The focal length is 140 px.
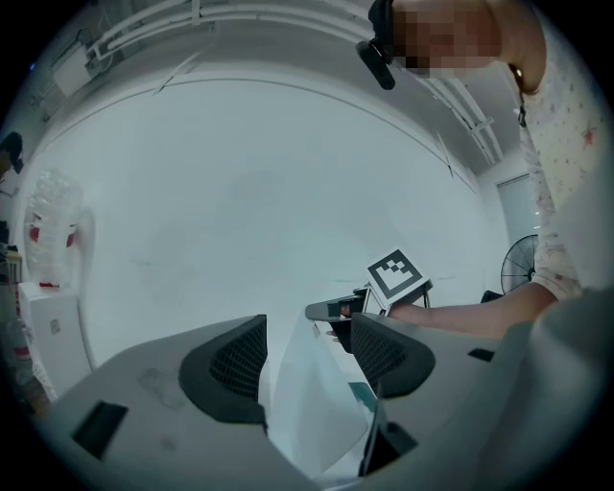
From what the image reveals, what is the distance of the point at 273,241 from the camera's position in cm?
48.1

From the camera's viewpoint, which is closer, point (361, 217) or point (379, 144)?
point (361, 217)

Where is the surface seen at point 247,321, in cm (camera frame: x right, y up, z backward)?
(-3.7, -4.7, -7.7)

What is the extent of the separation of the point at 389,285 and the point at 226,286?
454 mm

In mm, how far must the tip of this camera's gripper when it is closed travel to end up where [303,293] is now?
392

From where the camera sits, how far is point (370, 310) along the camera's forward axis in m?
0.156

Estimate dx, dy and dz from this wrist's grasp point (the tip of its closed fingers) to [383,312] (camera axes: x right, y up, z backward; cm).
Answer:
(7.7, -2.4, -3.6)

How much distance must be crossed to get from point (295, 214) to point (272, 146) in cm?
31.8

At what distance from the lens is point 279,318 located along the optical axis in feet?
1.472

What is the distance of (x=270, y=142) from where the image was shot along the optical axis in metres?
0.525

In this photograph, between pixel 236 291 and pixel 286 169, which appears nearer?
pixel 236 291

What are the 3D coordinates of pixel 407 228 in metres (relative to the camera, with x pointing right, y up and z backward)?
(0.507, 0.081, -0.662)

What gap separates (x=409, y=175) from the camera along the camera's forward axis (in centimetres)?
74.0

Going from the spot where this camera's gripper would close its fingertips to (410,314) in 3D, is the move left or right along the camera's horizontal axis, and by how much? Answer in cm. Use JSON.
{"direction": "right", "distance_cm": 10.8}

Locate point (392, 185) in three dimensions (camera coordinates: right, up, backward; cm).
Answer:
(44.6, 31.4, -67.7)

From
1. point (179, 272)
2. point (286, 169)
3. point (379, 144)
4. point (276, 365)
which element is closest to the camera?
point (179, 272)

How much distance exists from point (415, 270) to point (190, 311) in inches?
23.33

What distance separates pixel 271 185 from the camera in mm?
504

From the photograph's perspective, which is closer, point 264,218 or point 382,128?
point 264,218

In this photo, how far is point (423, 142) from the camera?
2.924 ft

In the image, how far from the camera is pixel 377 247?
1.936ft

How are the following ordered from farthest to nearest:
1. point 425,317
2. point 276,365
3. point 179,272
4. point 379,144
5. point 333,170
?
point 379,144, point 333,170, point 276,365, point 179,272, point 425,317

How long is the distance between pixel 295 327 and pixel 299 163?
626 mm

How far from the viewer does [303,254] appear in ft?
1.649

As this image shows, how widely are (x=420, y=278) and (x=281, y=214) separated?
449 millimetres

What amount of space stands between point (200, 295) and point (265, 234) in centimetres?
29.7

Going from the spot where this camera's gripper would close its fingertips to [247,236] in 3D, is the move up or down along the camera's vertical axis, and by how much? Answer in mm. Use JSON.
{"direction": "up", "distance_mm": 80}
